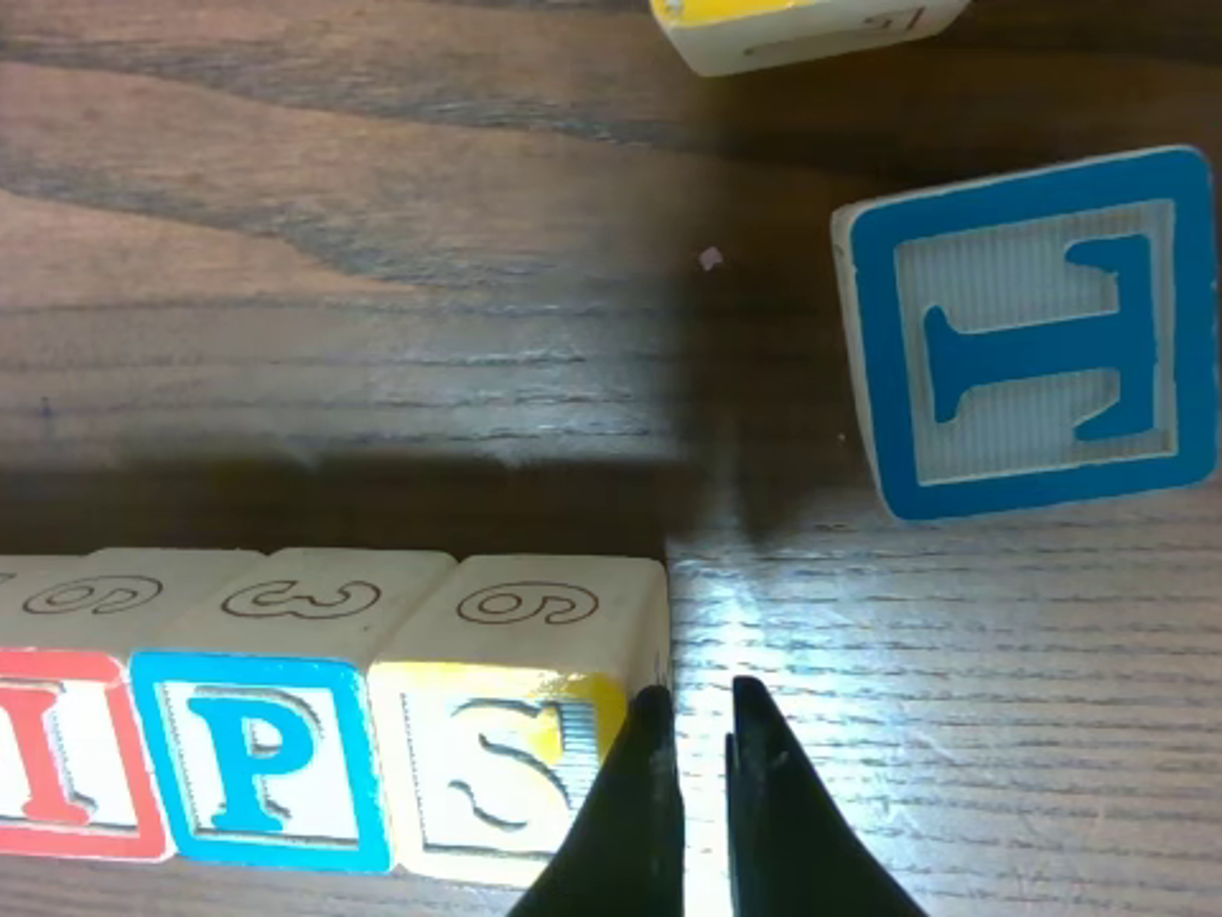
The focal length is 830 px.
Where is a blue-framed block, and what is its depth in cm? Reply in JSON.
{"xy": [1034, 332], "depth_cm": 7.2}
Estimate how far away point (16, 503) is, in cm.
12.8
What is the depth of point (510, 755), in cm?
9.2
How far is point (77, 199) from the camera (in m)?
0.11
